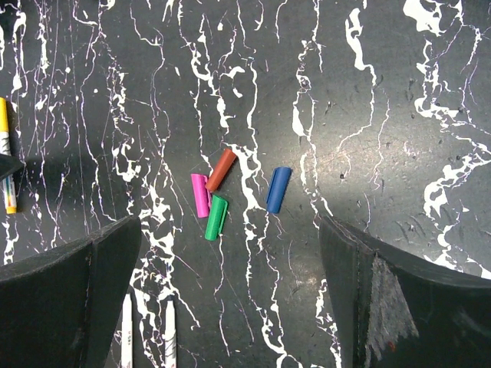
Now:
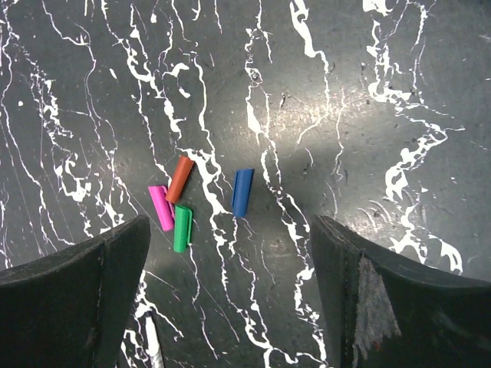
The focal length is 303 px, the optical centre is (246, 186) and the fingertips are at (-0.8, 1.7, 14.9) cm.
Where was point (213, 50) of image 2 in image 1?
[269, 57]
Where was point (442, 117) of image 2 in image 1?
[489, 138]
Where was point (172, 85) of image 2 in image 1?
[227, 85]
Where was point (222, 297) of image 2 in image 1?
[243, 292]
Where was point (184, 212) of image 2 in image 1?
[220, 202]
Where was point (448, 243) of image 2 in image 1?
[488, 270]
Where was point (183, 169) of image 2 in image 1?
[225, 161]
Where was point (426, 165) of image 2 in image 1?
[469, 185]
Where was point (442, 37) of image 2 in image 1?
out of view
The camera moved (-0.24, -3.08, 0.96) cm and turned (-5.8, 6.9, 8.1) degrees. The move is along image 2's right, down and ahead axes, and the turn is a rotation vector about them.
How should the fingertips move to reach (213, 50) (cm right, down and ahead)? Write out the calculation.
In image 1: (269, 57)
Lens distortion: small
Without the rotation = (269, 57) rotated by (5.8, -6.9, -8.1) degrees = (211, 19)
Disparity in y = 19 - 50 = -31 px
Pixels from centre = 19 - 186 = -167 px
Depth = (focal length × move down - pixels from centre × move ahead) / disparity = (303 × (-3.08) - (-167) × 0.96) / (-31) = (-933.24 - (-160.32)) / (-31) = -772.92 / (-31) = 24.9 cm
Right of the camera = (x - centre x) × depth / focal length = (213 - 246) × 24.9 / 303 = -2.7 cm
Down from the camera = (y - centre y) × depth / focal length = (50 - 186) × 24.9 / 303 = -11.2 cm
Offset = (right, down, depth) - fingertips = (-2.7, -11.2, 24.9) - (-0.8, 1.7, 14.9) = (-1.9, -12.9, 10.0) cm
Would the fingertips close on that exact spot? no
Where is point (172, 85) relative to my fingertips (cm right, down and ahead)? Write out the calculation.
In image 1: (227, 85)
Lens distortion: small
Without the rotation = (227, 85) rotated by (5.8, -6.9, -8.1) degrees = (171, 54)
Disparity in y = 54 - 85 = -31 px
Pixels from centre = 54 - 186 = -132 px
Depth = (focal length × move down - pixels from centre × move ahead) / disparity = (303 × (-3.08) - (-132) × 0.96) / (-31) = (-933.24 - (-126.72)) / (-31) = -806.52 / (-31) = 26.0 cm
Right of the camera = (x - centre x) × depth / focal length = (172 - 246) × 26.0 / 303 = -6.3 cm
Down from the camera = (y - centre y) × depth / focal length = (85 - 186) × 26.0 / 303 = -8.7 cm
Offset = (right, down, depth) - fingertips = (-6.3, -8.7, 26.0) - (-0.8, 1.7, 14.9) = (-5.5, -10.4, 11.1) cm
Would the fingertips close on that exact spot? no
